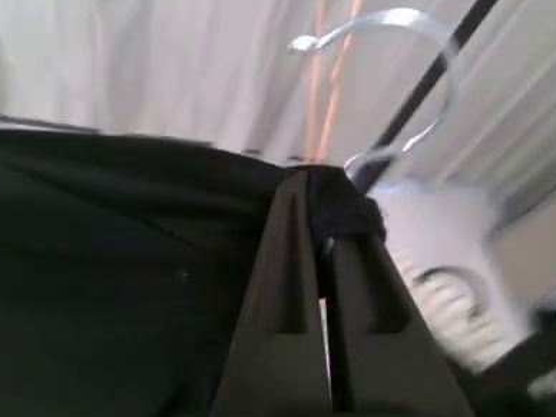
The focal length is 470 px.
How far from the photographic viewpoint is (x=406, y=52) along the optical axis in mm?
1393

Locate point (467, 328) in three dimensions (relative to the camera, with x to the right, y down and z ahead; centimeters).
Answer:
(40.3, 25.5, 99.2)

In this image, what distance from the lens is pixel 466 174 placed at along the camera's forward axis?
6.243ft

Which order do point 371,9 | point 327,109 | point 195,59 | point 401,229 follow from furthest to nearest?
point 401,229, point 327,109, point 195,59, point 371,9

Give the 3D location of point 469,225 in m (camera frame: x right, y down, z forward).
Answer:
(0.765, 0.069, 1.869)

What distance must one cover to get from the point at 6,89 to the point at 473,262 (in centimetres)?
168.6

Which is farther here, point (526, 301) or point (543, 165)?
point (543, 165)

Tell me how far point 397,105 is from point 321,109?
26.5cm

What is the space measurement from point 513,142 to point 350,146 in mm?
626

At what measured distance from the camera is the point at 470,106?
5.160 feet

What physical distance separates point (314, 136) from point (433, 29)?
1.657 ft

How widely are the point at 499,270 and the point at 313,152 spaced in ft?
2.71

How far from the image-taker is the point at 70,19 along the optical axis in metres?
1.23

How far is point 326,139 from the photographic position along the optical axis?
65.38 inches

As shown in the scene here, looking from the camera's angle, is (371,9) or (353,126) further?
(353,126)

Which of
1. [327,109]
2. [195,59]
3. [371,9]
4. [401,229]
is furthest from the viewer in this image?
[401,229]

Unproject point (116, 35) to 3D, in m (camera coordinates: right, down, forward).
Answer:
(-0.436, -0.470, 1.244)

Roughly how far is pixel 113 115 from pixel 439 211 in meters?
1.26

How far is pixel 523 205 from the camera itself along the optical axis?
6.331ft

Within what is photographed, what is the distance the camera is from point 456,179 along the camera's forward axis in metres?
1.93

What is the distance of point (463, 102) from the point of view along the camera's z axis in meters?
1.55

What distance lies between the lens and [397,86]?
1501 millimetres
